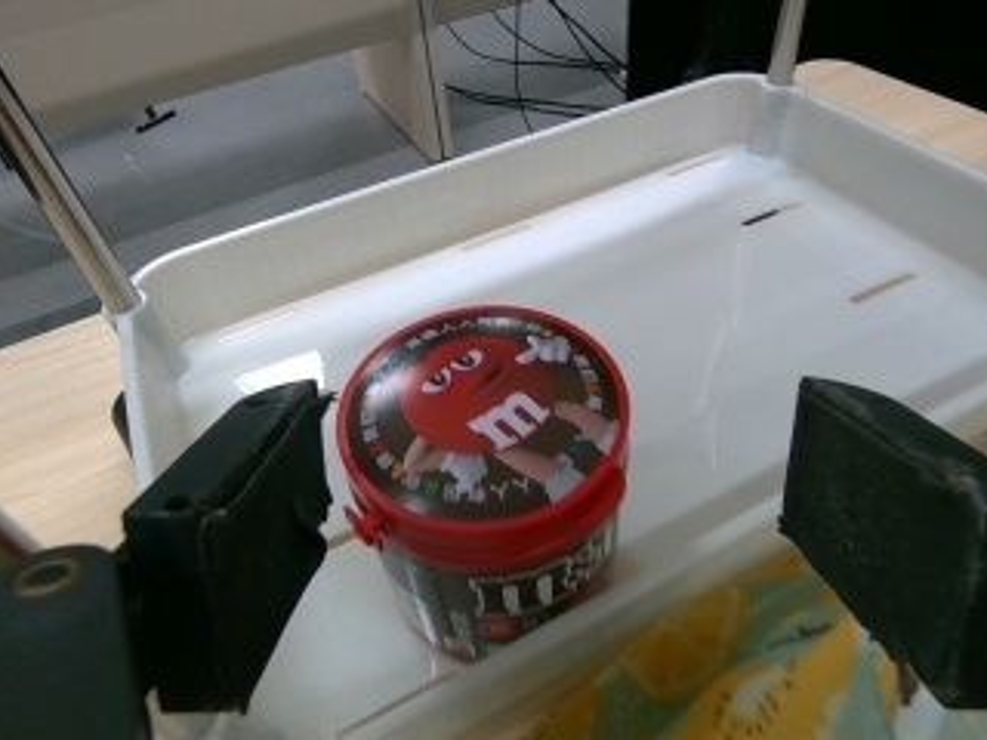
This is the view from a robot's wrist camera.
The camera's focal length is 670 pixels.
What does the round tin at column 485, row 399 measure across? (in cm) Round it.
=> Approximately 6 cm
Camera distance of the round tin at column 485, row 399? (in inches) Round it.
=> Approximately 6 in
